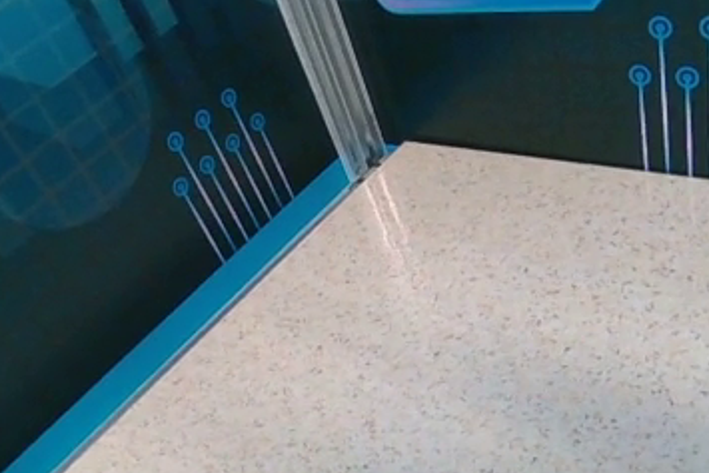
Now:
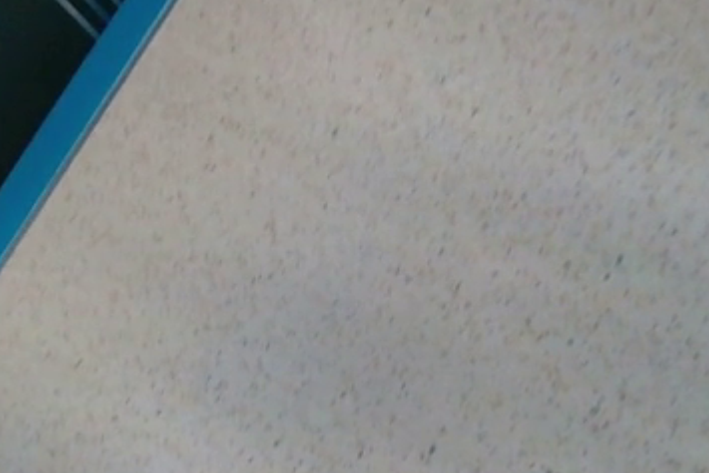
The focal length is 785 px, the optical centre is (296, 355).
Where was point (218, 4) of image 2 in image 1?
[338, 248]
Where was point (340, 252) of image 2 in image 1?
[436, 452]
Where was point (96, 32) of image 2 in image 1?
[224, 258]
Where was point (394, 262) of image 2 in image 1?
[488, 465]
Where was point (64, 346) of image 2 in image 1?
out of view
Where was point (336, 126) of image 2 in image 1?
[438, 349]
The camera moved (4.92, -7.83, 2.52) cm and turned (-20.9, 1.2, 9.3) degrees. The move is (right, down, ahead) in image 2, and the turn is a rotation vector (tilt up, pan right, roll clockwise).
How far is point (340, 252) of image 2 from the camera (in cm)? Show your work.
Same point in image 1: (436, 452)
Lens distortion: small
Corrected for the turn = (436, 452) rotated by (20.9, -1.2, -9.3) degrees = (413, 139)
Parallax in y = 139 - 252 = -113 px
Pixels from centre = 139 - 355 = -216 px
Depth = (focal length × move down - pixels from centre × move ahead) / parallax = (785 × (-7.83) - (-216) × 2.52) / (-113) = (-6146.55 - (-544.32)) / (-113) = -5602.23 / (-113) = 49.6 cm
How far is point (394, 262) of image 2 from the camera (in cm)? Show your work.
Same point in image 1: (488, 465)
Lens distortion: small
Corrected for the turn = (488, 465) rotated by (20.9, -1.2, -9.3) degrees = (467, 144)
Parallax in y = 144 - 262 = -118 px
Pixels from centre = 144 - 355 = -211 px
Depth = (focal length × move down - pixels from centre × move ahead) / parallax = (785 × (-7.83) - (-211) × 2.52) / (-118) = (-6146.55 - (-531.72)) / (-118) = -5614.83 / (-118) = 47.6 cm
